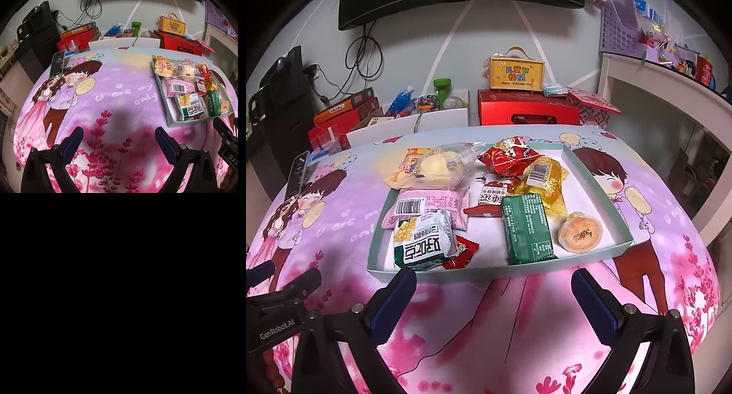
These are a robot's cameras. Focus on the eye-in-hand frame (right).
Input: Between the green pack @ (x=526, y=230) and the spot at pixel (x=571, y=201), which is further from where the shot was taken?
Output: The spot at pixel (x=571, y=201).
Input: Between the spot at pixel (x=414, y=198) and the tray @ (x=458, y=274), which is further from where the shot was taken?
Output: The spot at pixel (x=414, y=198).
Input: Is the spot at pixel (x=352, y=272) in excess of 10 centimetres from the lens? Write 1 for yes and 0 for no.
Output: 1
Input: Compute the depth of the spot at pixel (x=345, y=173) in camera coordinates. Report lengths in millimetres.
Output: ~328 millimetres.
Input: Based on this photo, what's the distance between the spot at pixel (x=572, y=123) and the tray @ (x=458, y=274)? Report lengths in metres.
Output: ~0.59 metres.
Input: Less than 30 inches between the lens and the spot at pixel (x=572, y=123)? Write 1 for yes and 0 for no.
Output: 1
